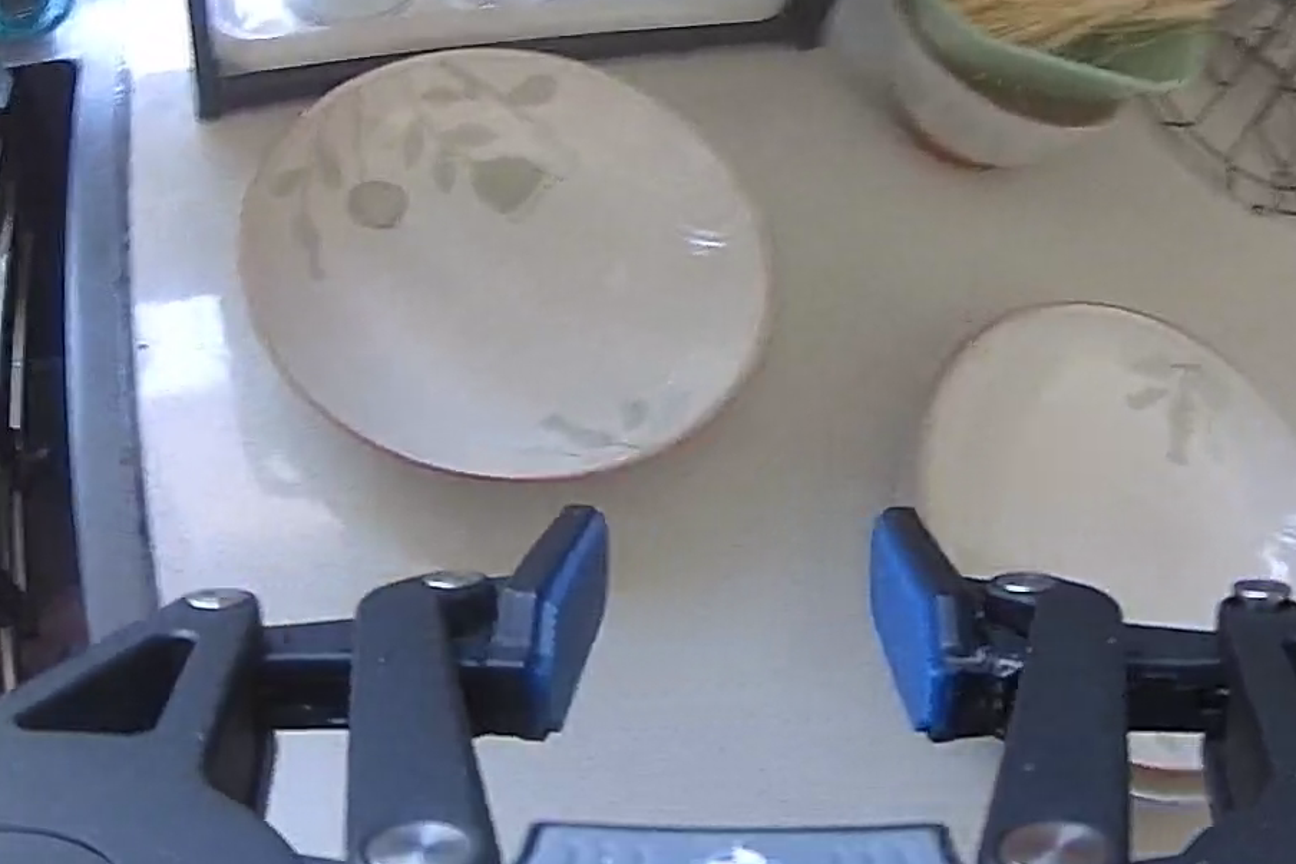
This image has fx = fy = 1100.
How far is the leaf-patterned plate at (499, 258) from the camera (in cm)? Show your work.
True size ≈ 18.2 cm
Edge pixels: (241, 264), (767, 264)
Size in the image = 767 − 241 = 526 px
Depth = focal length × true size / size in the image = 1100 × 18.2 / 526 = 38.1 cm
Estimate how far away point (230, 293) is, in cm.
35.7
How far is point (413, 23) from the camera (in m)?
0.43
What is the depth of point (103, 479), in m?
0.30
